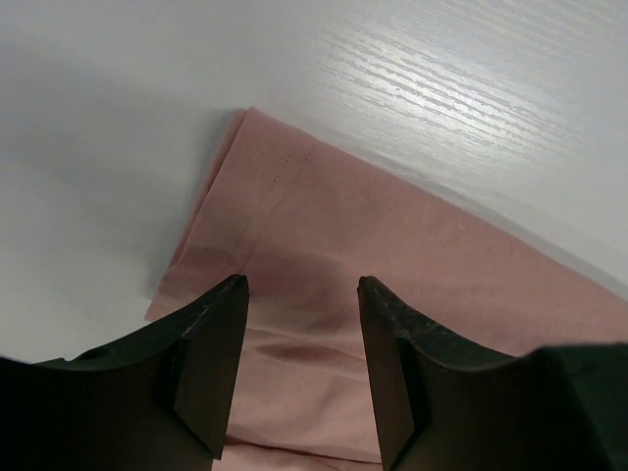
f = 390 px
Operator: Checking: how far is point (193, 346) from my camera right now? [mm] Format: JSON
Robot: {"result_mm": 85}
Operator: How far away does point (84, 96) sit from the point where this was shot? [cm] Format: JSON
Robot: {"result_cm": 14.1}
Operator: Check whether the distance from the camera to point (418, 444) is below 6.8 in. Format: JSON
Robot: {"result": true}
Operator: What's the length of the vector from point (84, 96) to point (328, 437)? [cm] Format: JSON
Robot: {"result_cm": 19.0}
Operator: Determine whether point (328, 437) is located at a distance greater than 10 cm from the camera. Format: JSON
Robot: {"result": true}
